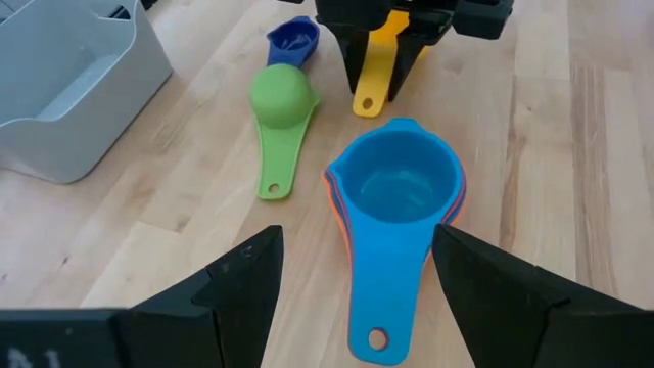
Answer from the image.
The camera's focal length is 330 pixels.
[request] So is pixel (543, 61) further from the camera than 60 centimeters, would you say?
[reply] No.
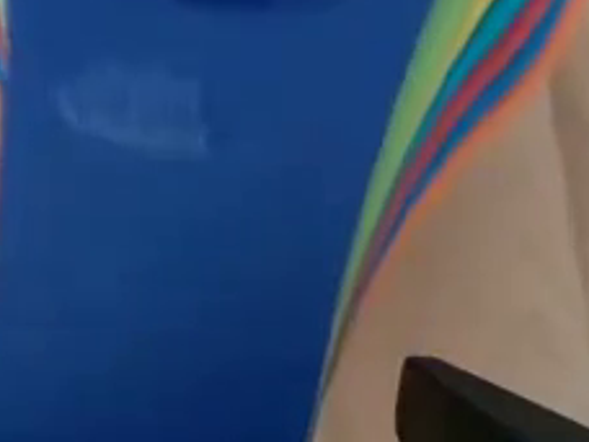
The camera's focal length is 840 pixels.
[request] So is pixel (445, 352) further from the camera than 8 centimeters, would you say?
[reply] Yes.
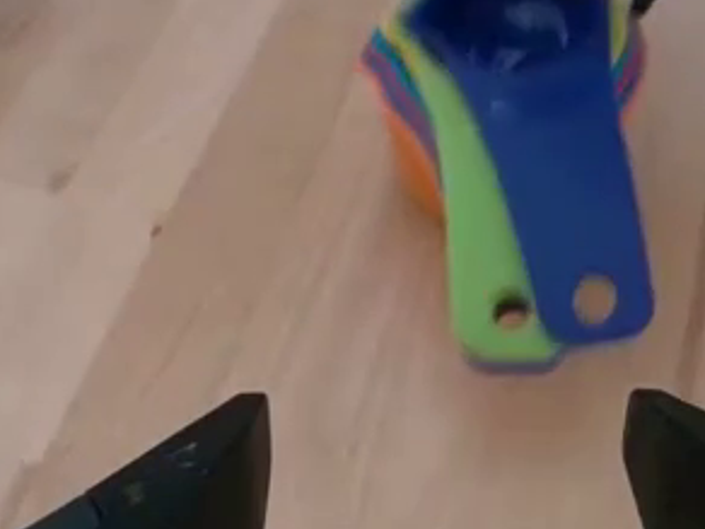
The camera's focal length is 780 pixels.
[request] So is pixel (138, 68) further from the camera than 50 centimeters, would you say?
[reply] No.
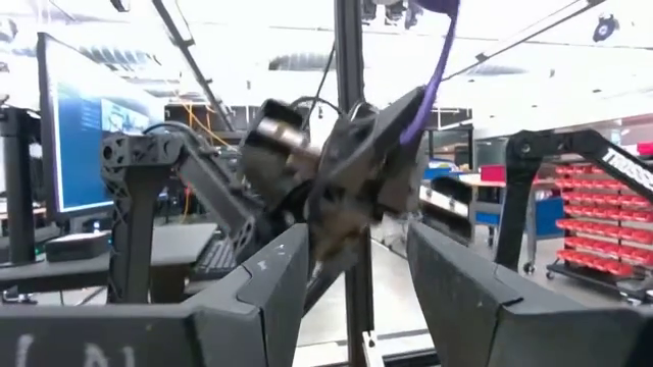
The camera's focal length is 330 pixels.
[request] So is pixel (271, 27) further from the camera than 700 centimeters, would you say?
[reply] No.
